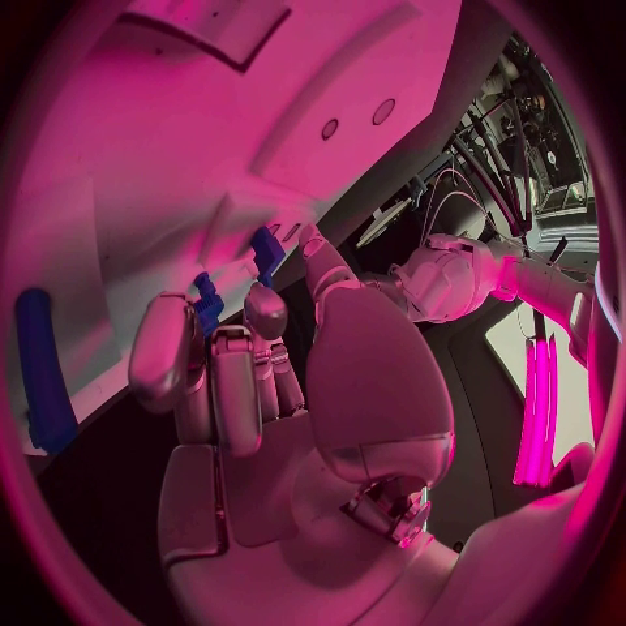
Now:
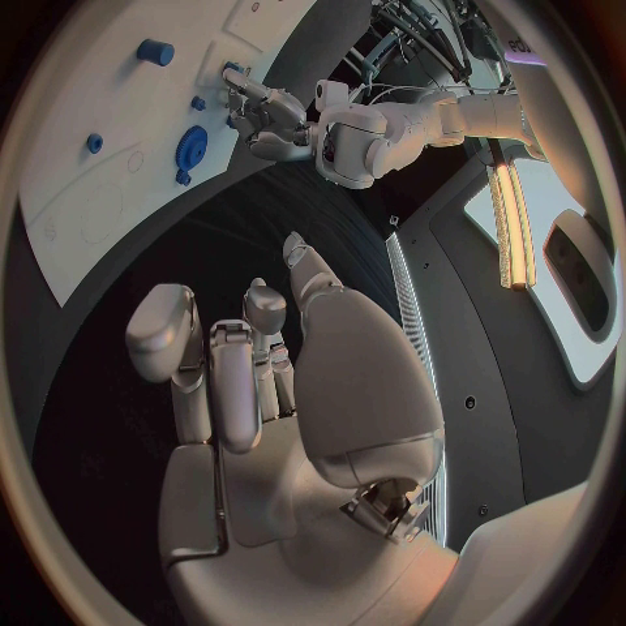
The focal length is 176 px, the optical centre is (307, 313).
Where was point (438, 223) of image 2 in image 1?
[457, 344]
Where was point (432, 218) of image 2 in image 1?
[451, 337]
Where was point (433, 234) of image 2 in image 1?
[451, 355]
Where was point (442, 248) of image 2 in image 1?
[458, 373]
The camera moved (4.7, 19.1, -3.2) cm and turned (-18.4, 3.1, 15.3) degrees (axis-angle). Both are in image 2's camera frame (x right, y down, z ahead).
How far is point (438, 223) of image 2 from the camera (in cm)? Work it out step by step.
Same point in image 1: (457, 344)
Lens distortion: too large to triangulate
Depth ≈ 184.2 cm
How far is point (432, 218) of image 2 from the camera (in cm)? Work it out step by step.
Same point in image 1: (451, 337)
Lens distortion: too large to triangulate
Depth ≈ 197.9 cm
